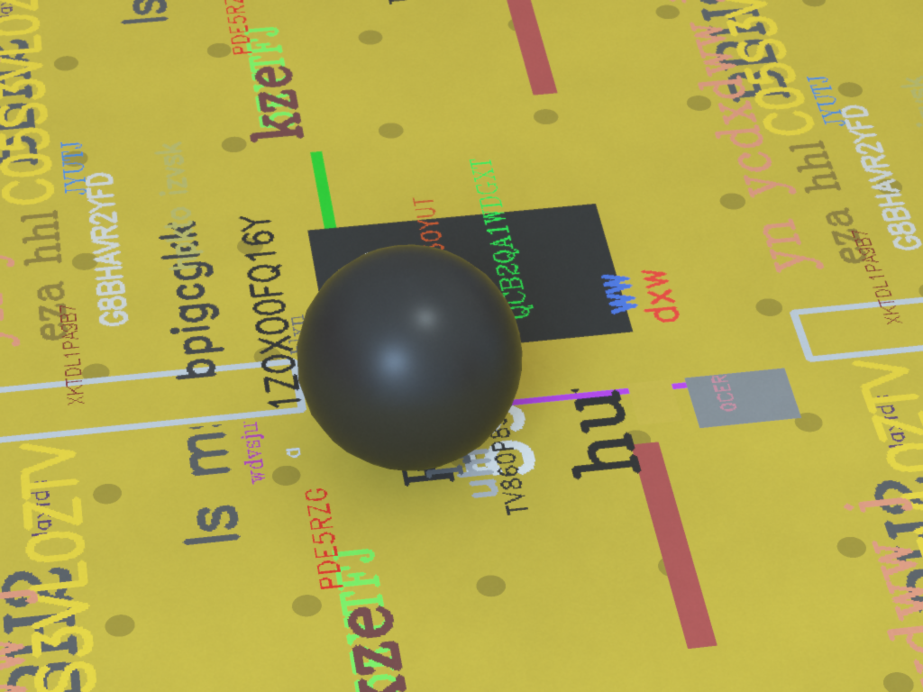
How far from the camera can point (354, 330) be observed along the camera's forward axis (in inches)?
22.03

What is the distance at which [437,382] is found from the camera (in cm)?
55.8

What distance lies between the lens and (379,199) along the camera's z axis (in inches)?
25.45

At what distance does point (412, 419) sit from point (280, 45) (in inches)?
6.05

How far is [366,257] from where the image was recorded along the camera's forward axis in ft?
1.877

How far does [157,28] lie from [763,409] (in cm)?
17.9

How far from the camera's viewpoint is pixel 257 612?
1.832 ft

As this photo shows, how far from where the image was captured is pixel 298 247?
24.98 inches

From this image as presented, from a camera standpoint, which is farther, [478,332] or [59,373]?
[59,373]

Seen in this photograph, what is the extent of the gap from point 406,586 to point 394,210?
109 millimetres

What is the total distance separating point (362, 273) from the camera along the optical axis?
0.566 m

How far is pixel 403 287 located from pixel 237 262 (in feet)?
0.258

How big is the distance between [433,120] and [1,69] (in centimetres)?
9.8

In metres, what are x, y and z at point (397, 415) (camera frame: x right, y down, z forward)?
(-0.012, 0.013, 0.560)

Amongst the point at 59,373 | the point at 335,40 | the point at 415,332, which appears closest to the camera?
the point at 415,332

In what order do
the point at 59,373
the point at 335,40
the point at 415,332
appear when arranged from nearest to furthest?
the point at 415,332
the point at 59,373
the point at 335,40

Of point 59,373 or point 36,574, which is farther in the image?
point 59,373

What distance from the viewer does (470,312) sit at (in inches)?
22.13

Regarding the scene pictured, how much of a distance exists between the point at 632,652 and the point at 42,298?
5.94 inches

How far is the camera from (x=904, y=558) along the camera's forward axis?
570mm

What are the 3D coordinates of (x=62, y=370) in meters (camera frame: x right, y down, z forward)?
(-0.079, 0.005, 0.606)

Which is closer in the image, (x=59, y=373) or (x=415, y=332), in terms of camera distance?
(x=415, y=332)

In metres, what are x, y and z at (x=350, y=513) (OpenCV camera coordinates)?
(-0.021, 0.032, 0.577)
